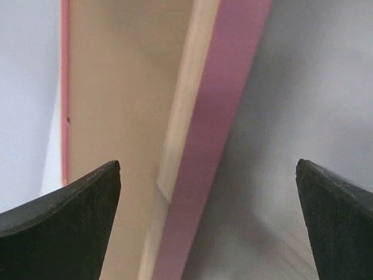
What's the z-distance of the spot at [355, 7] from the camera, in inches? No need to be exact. Roughly 5in
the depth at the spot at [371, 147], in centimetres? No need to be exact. Roughly 13cm
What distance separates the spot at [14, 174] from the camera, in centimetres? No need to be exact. Roughly 75cm
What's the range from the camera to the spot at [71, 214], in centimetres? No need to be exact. Roughly 10cm
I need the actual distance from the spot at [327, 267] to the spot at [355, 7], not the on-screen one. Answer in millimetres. Roughly 117mm
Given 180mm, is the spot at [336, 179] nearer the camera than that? Yes
